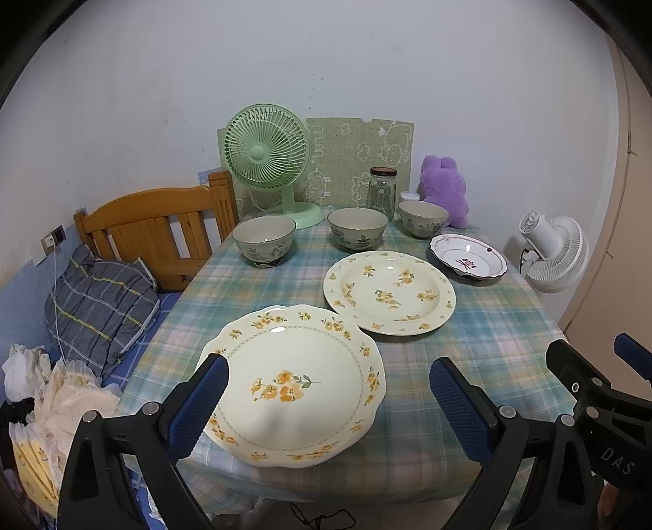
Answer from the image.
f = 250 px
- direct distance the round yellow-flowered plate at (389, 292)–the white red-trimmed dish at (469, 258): 23.7 cm
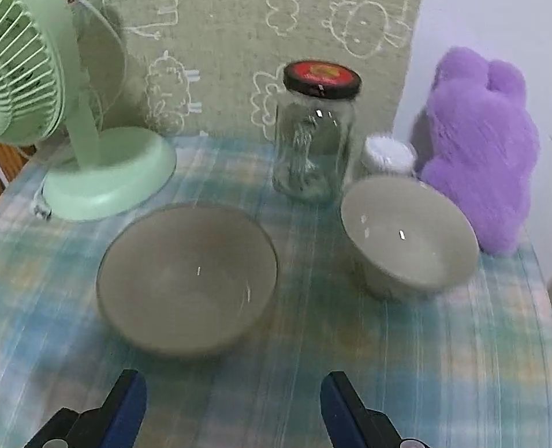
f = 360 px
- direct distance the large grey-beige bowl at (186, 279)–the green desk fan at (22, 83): 20.7 cm
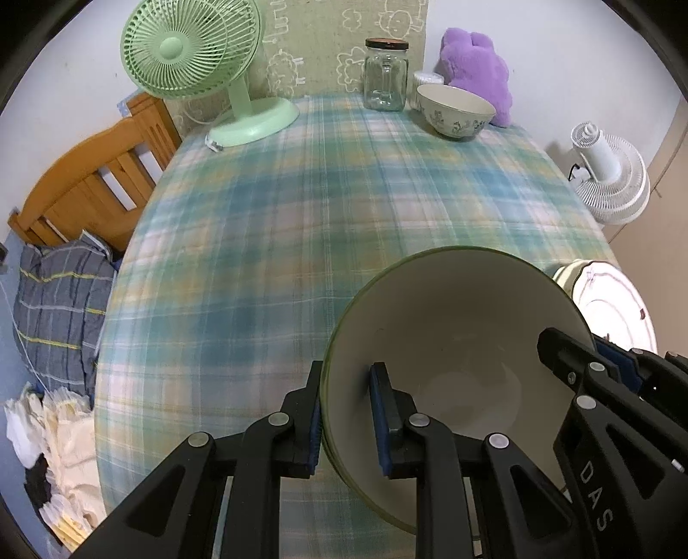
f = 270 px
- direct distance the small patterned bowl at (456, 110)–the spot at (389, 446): 37.7 cm
